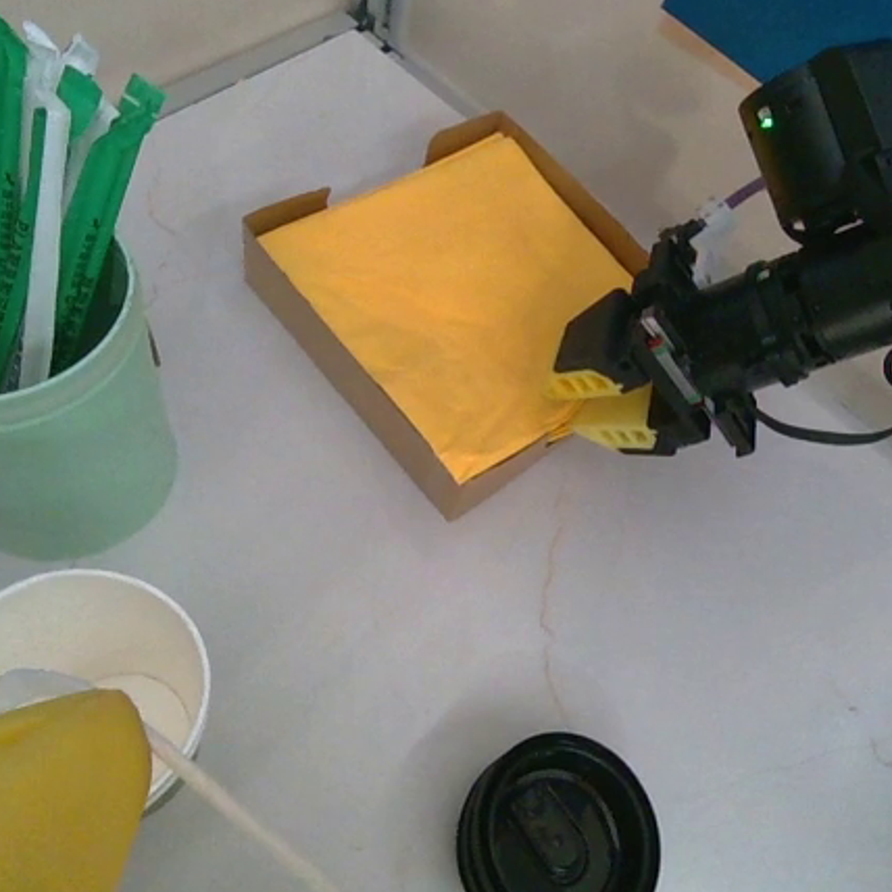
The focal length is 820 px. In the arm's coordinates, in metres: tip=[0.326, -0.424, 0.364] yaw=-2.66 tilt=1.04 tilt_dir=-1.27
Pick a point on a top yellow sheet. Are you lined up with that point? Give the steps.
Top yellow sheet: at (449, 276)
Going straight down, the gripper lands at: (343, 888)
Gap right in the image ≈ 0.021 m
Gap up in the image ≈ 0.334 m
Image right, in the arm's axes = (cos(yaw), sin(yaw)) = (cos(-2.66), sin(-2.66)) = (-0.886, -0.463)
Image up, in the arm's axes = (-sin(yaw), cos(yaw)) = (0.463, -0.886)
Move = gap right × image right + gap up × image up = 0.021 × (-0.886, -0.463) + 0.334 × (0.463, -0.886) = (0.136, -0.306) m
New position = tip + move = (0.326, -0.424) + (0.136, -0.306) = (0.462, -0.730) m
Distance to move = √(0.136² + (-0.306)²) = 0.335 m
Lined up (within 0.02 m)? 0.335 ≥ 0.02, so no
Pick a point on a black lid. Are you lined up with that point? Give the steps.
Black lid: at (555, 834)
Going straight down, the gripper lands at: (343, 888)
Gap right in the image ≈ 0.093 m
Gap up in the image ≈ 0.022 m
Image right, in the arm's axes = (cos(yaw), sin(yaw)) = (cos(-2.66), sin(-2.66)) = (-0.886, -0.463)
Image up, in the arm's axes = (-sin(yaw), cos(yaw)) = (0.463, -0.886)
Move = gap right × image right + gap up × image up = 0.093 × (-0.886, -0.463) + 0.022 × (0.463, -0.886) = (-0.072, -0.063) m
New position = tip + move = (0.326, -0.424) + (-0.072, -0.063) = (0.254, -0.487) m
Distance to move = √((-0.072)² + (-0.063)²) = 0.096 m
Lined up (within 0.02 m)? 0.096 ≥ 0.02, so no
